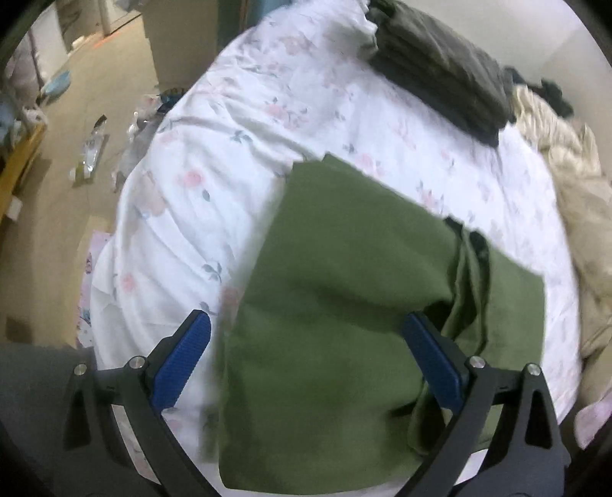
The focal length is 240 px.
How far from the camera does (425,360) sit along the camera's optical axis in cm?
7.9

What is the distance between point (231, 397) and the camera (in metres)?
0.115

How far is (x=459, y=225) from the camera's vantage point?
183 mm

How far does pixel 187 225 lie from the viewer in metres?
0.157

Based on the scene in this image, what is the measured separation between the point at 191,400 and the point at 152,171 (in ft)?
0.602

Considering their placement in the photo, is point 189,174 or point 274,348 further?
point 189,174

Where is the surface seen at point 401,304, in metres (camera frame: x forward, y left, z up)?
(0.144, -0.062, -0.039)

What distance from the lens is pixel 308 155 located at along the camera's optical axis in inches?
8.35

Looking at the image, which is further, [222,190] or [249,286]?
[222,190]

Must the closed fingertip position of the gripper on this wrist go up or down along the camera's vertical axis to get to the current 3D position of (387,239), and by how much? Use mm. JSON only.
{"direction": "up", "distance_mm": 39}

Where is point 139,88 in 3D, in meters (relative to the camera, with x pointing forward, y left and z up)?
(0.705, 0.784, 0.737)

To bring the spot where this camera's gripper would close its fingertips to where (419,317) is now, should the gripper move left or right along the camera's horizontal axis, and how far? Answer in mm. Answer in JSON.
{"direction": "right", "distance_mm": 52}

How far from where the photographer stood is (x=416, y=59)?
0.248 m

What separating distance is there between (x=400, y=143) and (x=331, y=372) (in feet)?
0.867

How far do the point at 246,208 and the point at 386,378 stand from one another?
16.3 centimetres

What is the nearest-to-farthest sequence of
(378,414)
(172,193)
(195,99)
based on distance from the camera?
(378,414)
(172,193)
(195,99)

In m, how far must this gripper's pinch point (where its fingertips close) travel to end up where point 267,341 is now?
0.034

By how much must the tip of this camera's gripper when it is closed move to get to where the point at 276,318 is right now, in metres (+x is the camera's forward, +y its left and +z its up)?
(0.011, 0.019, -0.010)

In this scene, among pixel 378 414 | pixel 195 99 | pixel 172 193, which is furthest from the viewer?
pixel 195 99

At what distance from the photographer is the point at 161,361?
0.065m

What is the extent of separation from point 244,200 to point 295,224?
0.051 metres

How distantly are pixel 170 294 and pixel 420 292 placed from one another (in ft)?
0.556

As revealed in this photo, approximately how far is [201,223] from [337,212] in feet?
0.329

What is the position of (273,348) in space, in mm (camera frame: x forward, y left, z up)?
(132, 21, -62)

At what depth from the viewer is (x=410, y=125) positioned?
0.281 m

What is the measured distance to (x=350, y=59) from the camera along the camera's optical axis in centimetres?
29.1
